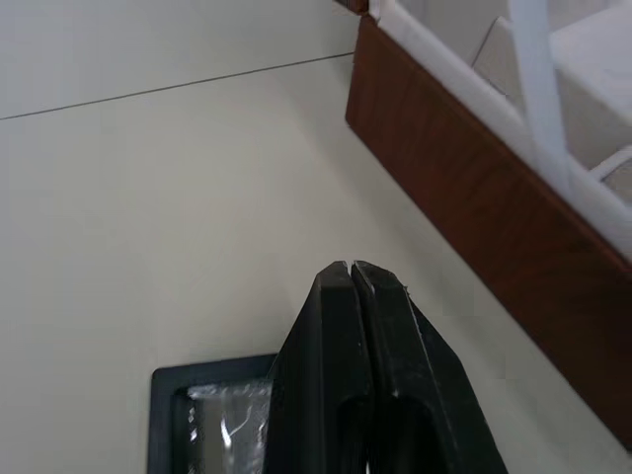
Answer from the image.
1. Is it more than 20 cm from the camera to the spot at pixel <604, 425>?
No
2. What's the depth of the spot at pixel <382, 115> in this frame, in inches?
About 6.5 in
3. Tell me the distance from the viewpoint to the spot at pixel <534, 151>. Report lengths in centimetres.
About 11.4 cm
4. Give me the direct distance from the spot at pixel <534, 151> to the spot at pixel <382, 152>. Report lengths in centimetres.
About 7.4 cm
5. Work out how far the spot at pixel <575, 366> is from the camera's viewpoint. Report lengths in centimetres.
About 13.3 cm
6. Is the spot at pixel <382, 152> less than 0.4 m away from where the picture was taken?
Yes
